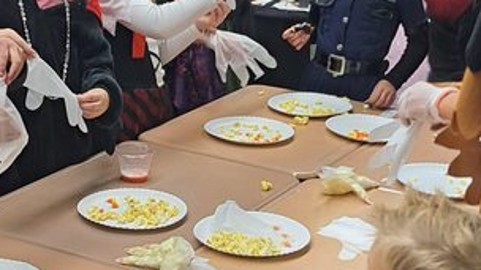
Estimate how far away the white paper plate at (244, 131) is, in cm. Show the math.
Edges: (203, 131), (295, 131)
True span ≈ 23.3 cm
Apparent span = 295 - 203 = 92 px
Focal length ≈ 1120 px
Depth = focal length · true span / apparent span = 1120 · 23.3 / 92 = 283.7 cm
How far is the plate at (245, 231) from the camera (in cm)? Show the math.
Edges: (197, 221), (307, 249)
True span ≈ 21.3 cm
Apparent span = √((307 - 197)² + (249 - 221)²) = 114 px
Depth = focal length · true span / apparent span = 1120 · 21.3 / 114 = 209.3 cm
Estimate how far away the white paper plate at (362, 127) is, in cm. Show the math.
Edges: (324, 125), (398, 128)
True span ≈ 18.2 cm
Apparent span = √((398 - 324)² + (128 - 125)²) = 74 px
Depth = focal length · true span / apparent span = 1120 · 18.2 / 74 = 275.5 cm
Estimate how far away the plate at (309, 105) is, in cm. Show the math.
Edges: (266, 105), (352, 105)
True span ≈ 22.5 cm
Apparent span = 352 - 266 = 86 px
Depth = focal length · true span / apparent span = 1120 · 22.5 / 86 = 293.0 cm
